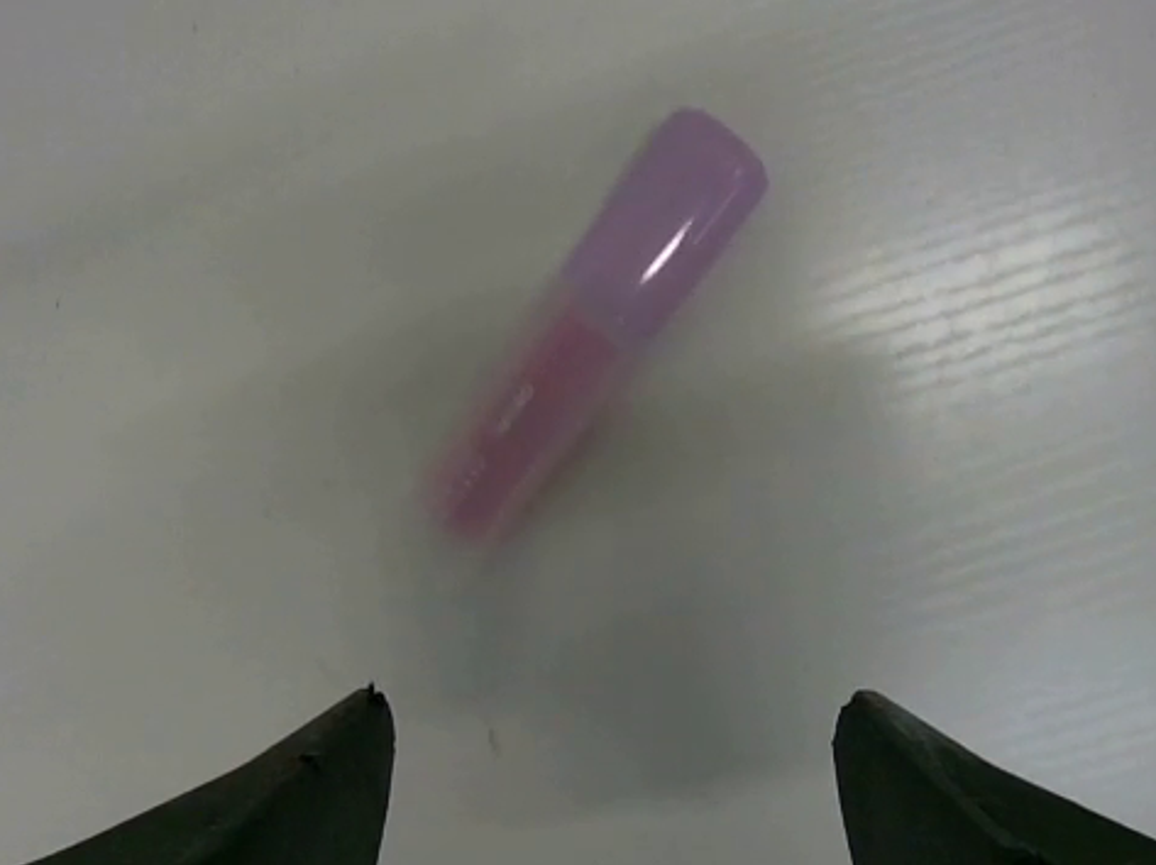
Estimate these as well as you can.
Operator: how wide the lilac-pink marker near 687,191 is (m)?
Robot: roughly 0.023 m
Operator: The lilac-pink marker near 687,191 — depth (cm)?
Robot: roughly 18.6 cm
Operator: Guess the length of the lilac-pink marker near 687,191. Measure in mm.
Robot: roughly 103 mm
